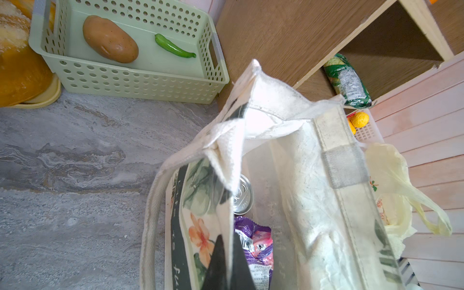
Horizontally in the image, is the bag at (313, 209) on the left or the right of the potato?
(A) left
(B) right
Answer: B
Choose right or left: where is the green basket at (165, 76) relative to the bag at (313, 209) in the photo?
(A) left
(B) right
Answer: A
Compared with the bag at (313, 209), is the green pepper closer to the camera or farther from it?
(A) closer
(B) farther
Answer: B
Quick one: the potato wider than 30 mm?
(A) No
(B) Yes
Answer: B
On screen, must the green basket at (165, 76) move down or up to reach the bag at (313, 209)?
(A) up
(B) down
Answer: B
